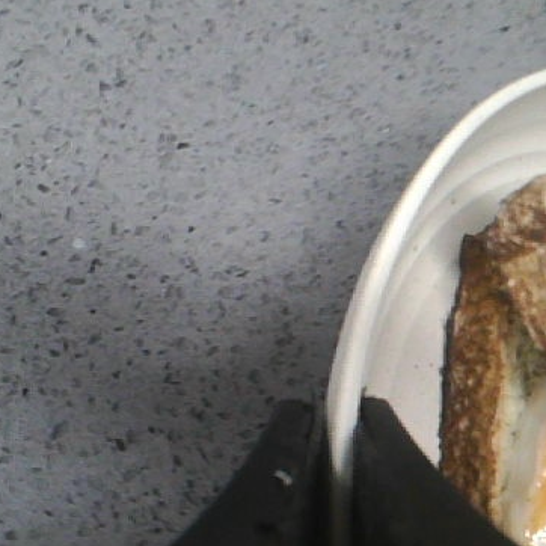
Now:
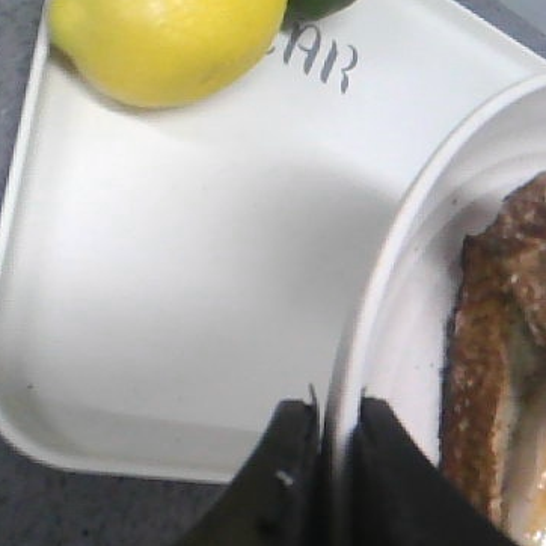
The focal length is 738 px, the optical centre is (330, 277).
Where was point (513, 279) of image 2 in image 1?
moved
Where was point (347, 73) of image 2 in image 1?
out of view
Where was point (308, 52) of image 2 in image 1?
out of view
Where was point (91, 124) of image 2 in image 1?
out of view
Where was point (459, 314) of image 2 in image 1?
moved
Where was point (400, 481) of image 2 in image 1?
on the gripper
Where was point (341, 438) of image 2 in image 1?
moved
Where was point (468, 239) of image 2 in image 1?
moved
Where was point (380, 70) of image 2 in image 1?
out of view
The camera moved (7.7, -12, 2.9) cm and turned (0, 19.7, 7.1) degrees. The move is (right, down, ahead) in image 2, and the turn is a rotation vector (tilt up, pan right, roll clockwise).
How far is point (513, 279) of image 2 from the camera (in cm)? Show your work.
Same point in image 1: it moved, so can't triangulate
Depth by eye ~ 16.9 cm
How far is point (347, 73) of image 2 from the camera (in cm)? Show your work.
Same point in image 1: out of view, so can't triangulate
Depth by eye ~ 36.4 cm
